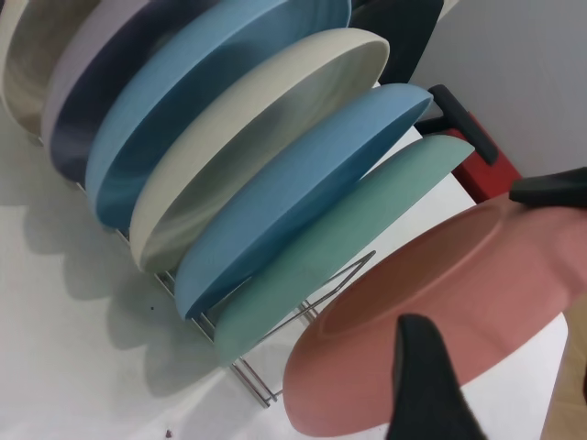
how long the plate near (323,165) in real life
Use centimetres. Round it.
Maybe 18 cm.
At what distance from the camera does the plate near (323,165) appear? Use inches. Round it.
The depth is 10 in.
